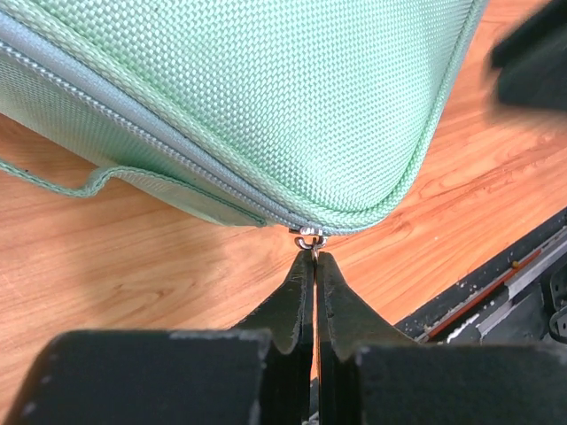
Q: distance between the spot at pixel [164, 27] and the spot at pixel [473, 223] (centimeters)?
Answer:
27.3
Determine whether the spot at pixel [524, 234] is positioned farther from the camera than the spot at pixel [73, 183].
Answer:
yep
Where along the depth axis is the spot at pixel [203, 305], counting from the camera (centimeters)?
Answer:
18.8
